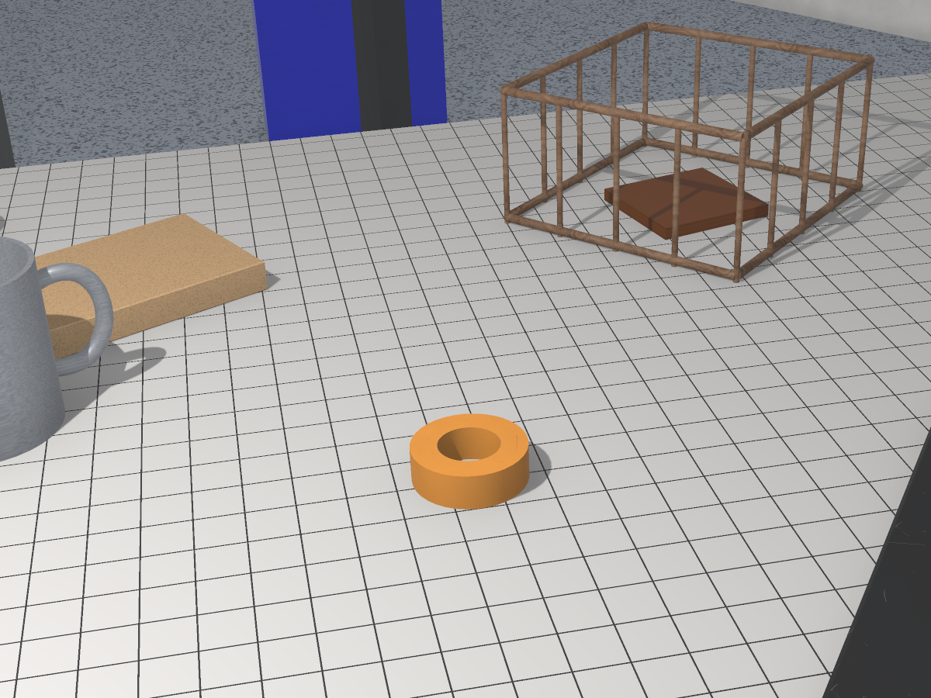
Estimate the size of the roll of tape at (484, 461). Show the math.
Actual size ≈ 5.8 cm
Opposite edges: (410, 461), (528, 461)
Size in the image = 528 − 410 = 118 px
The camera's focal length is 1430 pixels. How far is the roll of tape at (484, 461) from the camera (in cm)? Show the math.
Depth = focal length × actual size / size in the image = 1430 × 5.8 / 118 = 70.3 cm
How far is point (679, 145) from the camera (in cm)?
89.7
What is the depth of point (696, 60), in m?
1.077
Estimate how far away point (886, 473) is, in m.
0.712
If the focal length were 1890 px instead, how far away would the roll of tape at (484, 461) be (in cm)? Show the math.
Depth = focal length × actual size / size in the image = 1890 × 5.8 / 118 = 92.9 cm
